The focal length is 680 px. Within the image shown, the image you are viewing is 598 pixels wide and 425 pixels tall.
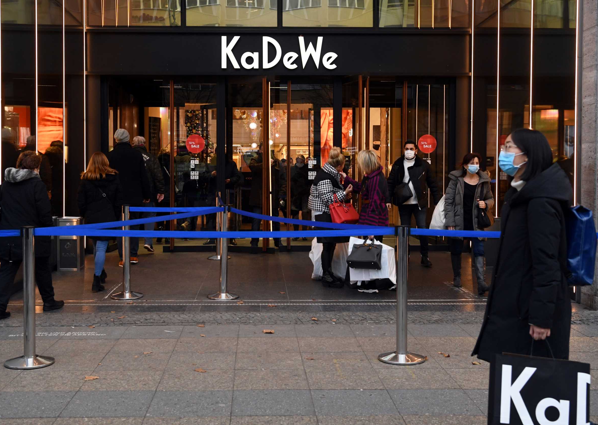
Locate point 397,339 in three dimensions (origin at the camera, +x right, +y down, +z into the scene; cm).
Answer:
(82, 105, 562)

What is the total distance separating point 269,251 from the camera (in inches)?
482

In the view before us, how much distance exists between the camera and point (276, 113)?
12279mm

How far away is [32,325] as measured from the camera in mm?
5486

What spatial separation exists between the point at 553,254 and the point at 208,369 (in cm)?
295

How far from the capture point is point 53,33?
403 inches

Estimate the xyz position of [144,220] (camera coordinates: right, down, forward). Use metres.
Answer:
(-1.69, 0.09, 7.39)

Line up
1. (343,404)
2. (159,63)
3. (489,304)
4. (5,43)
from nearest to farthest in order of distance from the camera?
(489,304) < (343,404) < (5,43) < (159,63)

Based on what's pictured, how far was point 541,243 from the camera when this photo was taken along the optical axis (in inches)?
135

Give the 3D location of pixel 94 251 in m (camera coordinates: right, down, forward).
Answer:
(-3.00, 0.58, 9.88)

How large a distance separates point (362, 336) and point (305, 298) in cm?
191

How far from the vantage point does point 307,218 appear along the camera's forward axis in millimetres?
12767

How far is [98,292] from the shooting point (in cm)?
850

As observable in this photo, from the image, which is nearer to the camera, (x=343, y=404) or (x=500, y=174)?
(x=343, y=404)

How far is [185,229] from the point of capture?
12725 mm

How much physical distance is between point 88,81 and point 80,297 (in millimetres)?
5009

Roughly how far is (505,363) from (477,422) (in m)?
1.15

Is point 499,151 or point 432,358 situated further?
point 499,151

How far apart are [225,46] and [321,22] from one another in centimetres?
179

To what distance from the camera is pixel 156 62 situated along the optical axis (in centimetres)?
1175

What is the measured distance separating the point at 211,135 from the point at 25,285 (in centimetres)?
723

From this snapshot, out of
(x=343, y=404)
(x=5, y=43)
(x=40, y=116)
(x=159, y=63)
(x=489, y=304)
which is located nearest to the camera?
(x=489, y=304)

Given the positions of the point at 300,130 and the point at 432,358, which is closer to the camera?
the point at 432,358
